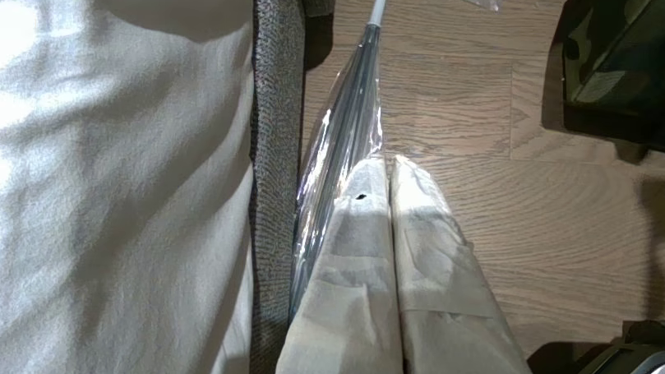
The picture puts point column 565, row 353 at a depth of 24.5 in.
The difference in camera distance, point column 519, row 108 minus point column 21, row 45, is 20.2 in.
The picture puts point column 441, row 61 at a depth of 26.7 in.
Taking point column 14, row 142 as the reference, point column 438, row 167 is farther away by 19.9 in.
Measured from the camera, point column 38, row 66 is 6.3 in away.
